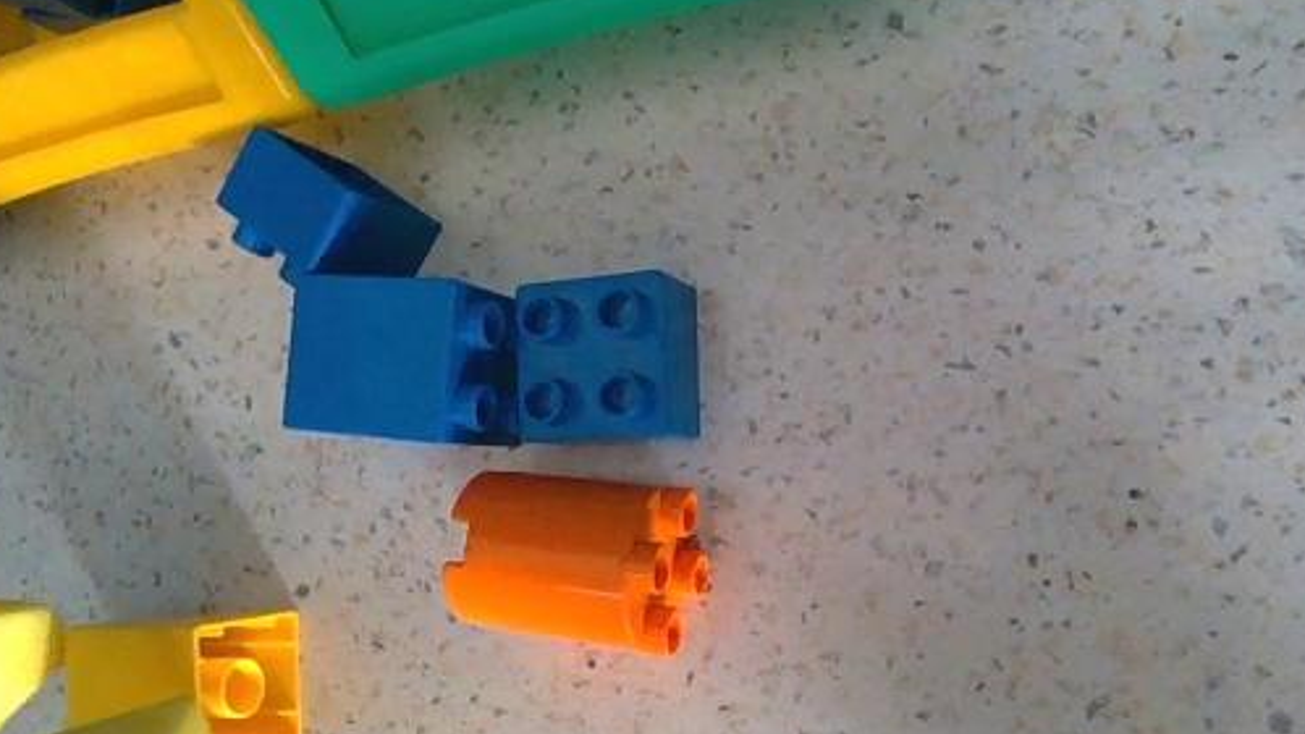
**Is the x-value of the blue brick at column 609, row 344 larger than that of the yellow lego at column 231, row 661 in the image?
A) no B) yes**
B)

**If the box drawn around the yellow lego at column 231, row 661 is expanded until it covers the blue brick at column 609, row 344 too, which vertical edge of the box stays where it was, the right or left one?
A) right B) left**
B)

